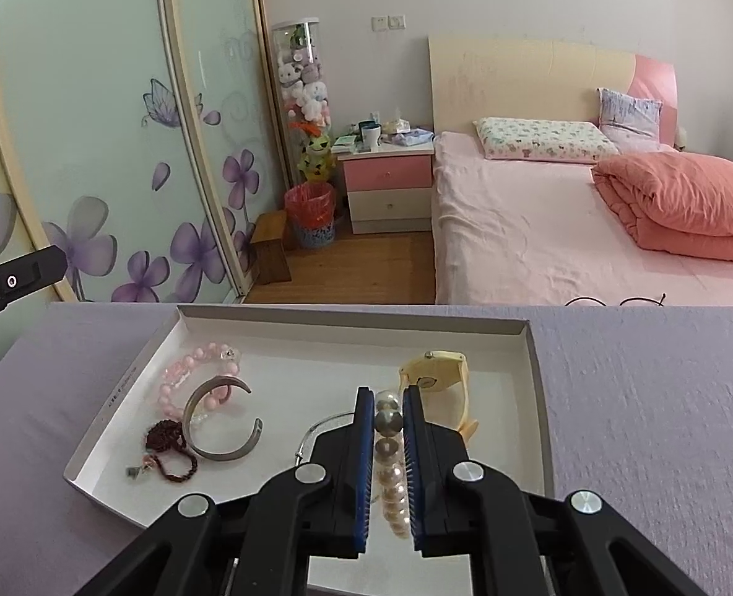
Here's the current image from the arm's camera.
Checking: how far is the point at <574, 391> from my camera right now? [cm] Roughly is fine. Approx. 26 cm.
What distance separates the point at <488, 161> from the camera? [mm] Approx. 1526 mm.
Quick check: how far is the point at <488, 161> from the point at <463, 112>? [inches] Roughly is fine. Approx. 19 in.
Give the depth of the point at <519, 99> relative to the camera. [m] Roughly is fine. Approx. 1.72 m.
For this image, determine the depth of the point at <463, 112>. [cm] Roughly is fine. Approx. 181 cm.
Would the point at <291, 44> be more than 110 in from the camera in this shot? No.
